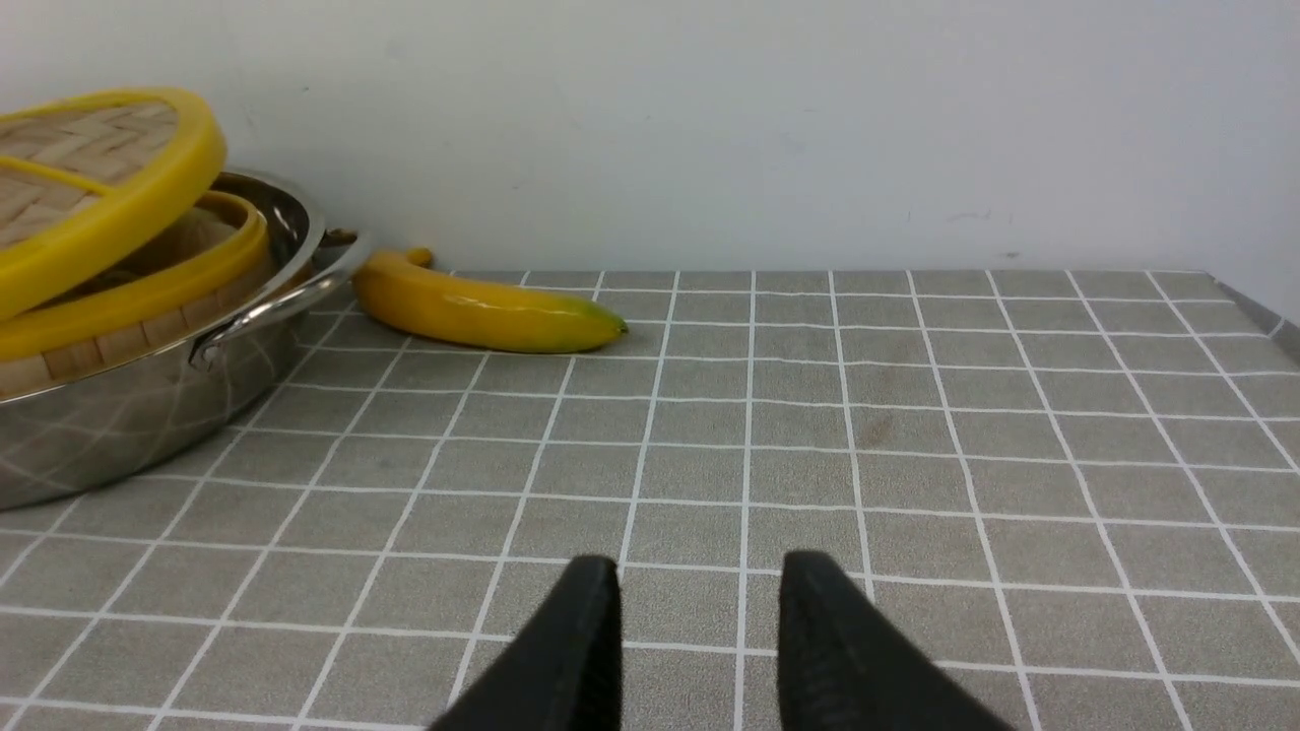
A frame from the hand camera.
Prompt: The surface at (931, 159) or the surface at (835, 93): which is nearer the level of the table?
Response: The surface at (931, 159)

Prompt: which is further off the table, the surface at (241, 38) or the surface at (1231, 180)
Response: The surface at (241, 38)

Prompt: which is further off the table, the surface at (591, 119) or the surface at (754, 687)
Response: The surface at (591, 119)

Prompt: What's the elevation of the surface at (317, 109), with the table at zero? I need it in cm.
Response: 10.9 cm

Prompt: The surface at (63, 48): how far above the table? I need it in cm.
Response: 15.0 cm

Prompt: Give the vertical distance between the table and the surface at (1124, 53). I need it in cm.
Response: 13.1 cm

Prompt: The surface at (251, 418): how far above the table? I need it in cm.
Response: 0.0 cm

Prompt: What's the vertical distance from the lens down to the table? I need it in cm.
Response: 25.1 cm

